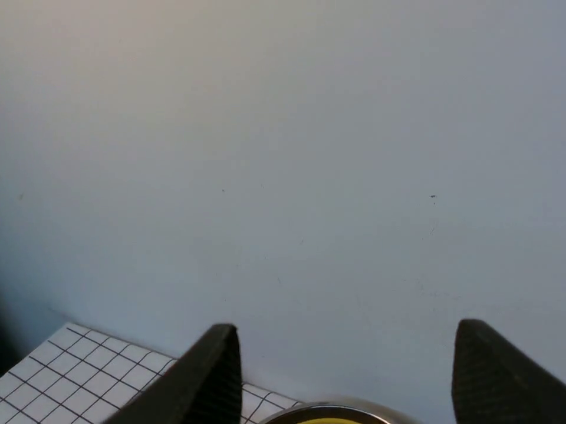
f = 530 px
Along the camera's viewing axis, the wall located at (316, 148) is 55.6 centimetres out.
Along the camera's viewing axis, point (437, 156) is 49.1 centimetres out.
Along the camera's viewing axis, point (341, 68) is 49.5 centimetres out.
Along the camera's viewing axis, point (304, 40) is 50.1 centimetres out.
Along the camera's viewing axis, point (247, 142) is 60.0 centimetres out.
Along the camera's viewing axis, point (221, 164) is 64.0 centimetres out.
